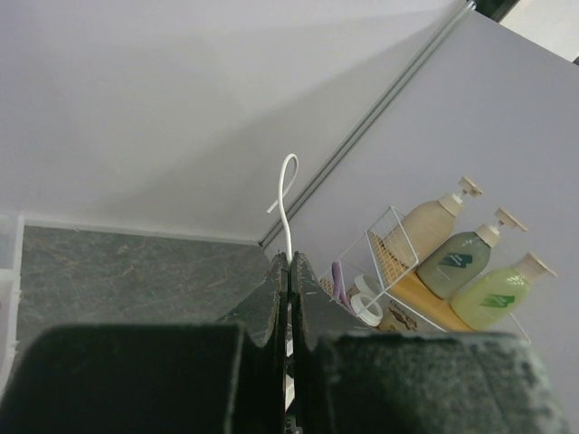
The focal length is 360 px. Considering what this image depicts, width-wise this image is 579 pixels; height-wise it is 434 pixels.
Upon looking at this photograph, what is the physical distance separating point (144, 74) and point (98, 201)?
0.33 meters

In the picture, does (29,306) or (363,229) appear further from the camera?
(363,229)

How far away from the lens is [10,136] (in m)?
0.62

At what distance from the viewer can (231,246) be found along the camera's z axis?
1.12 metres

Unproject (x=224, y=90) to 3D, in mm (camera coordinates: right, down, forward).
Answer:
(-153, -276, 767)

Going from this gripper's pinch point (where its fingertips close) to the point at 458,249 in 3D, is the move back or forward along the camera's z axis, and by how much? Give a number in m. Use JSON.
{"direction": "forward", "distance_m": 0.528}

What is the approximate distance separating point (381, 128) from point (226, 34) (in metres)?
0.53

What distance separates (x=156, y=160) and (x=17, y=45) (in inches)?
12.64

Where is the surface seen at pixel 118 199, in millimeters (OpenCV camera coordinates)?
(-418, -44, 836)

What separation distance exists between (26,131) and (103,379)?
77.4 cm

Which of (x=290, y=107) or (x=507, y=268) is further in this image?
(x=290, y=107)

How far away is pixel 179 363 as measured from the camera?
0.107 ft

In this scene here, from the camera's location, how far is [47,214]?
0.77 m

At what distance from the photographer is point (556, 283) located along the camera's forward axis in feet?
2.36

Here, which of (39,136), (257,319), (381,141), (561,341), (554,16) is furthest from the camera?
(554,16)

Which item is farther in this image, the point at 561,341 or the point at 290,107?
the point at 290,107

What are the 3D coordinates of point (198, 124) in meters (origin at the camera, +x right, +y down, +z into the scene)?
(-0.217, -0.210, 0.793)

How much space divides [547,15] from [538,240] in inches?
47.03

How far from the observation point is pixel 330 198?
3.697 feet

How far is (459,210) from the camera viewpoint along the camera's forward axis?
666 millimetres

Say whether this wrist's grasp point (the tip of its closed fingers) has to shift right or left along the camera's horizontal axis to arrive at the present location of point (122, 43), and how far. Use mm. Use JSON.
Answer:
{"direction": "left", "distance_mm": 295}

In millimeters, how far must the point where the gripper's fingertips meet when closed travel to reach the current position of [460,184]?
605

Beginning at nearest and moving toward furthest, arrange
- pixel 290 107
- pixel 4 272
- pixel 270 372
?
pixel 270 372, pixel 4 272, pixel 290 107

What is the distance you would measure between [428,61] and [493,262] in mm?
566

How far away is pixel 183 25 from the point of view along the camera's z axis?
63.0 cm

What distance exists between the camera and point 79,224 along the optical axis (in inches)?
32.05

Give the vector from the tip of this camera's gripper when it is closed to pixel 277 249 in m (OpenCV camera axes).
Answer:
(-0.059, 0.088, 1.078)
